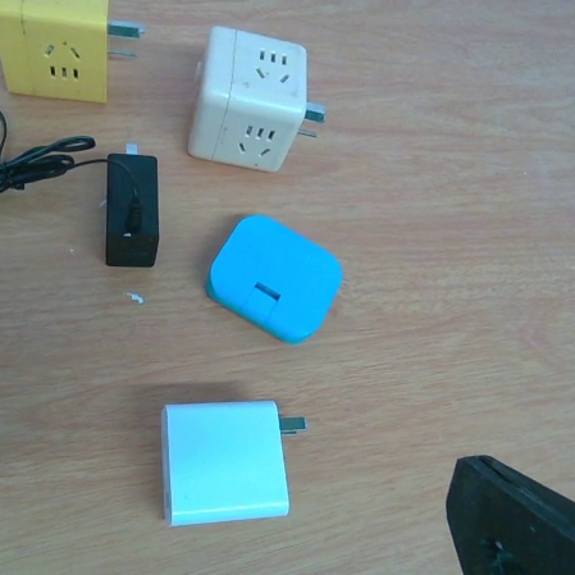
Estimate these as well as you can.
[request] If a scanner moves across this frame left to right, which of the black adapter at (x=132, y=201) or the white plug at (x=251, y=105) gets scanned earlier?
[reply] the black adapter
[request] Suppose the yellow cube adapter at (x=53, y=41) and the white plug trade spots. Would the yellow cube adapter at (x=53, y=41) then be the one farther left in the image?
[reply] no
[request] Suppose the image is cut down the middle and the two halves trade places. Would the black adapter at (x=132, y=201) then sit in the right-hand half?
[reply] yes
